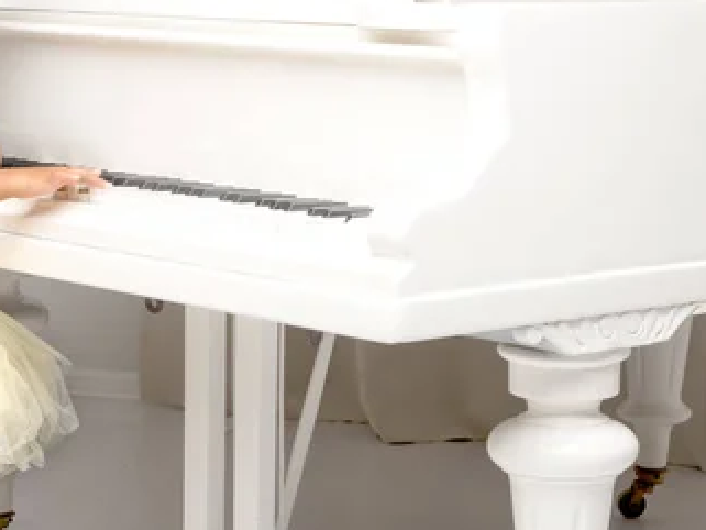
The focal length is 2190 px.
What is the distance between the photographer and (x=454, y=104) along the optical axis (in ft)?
8.39

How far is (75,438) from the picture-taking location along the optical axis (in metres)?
4.80

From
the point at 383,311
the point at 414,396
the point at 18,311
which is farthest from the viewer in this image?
the point at 414,396

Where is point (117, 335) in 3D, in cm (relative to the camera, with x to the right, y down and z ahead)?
(-56, 17, 524)

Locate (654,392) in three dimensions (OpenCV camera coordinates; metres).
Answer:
(0.55, 0.23, 4.05)

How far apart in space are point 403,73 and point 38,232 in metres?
0.53

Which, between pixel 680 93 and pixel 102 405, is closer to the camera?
pixel 680 93

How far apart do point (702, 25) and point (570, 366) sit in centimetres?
45

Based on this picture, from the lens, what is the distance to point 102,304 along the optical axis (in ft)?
17.2

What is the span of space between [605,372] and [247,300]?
47cm

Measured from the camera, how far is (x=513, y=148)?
8.16 ft

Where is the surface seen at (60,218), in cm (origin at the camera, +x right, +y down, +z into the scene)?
(-37, -6, 277)

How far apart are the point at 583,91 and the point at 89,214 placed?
25.1 inches

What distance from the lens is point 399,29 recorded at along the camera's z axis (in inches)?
101

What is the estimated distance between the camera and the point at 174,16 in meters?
2.87

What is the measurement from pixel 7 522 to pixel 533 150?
144 centimetres

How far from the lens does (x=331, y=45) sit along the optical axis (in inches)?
104

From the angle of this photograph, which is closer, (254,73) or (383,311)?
(383,311)

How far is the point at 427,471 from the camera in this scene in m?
4.55

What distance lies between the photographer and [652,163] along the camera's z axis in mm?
2651

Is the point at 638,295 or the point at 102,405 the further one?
the point at 102,405

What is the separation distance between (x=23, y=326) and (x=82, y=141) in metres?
0.30

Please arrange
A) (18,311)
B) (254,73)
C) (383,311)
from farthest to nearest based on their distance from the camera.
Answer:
1. (18,311)
2. (254,73)
3. (383,311)
